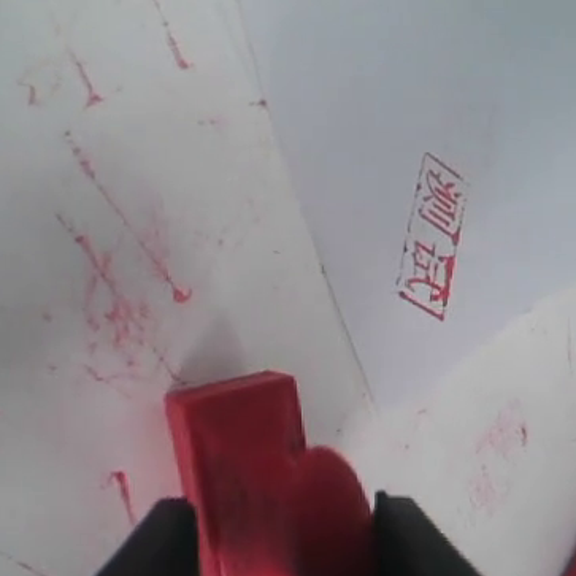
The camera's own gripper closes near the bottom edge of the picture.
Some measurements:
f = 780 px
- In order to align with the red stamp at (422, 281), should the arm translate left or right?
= right
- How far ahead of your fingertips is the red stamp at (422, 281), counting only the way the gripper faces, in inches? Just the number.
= 3.6
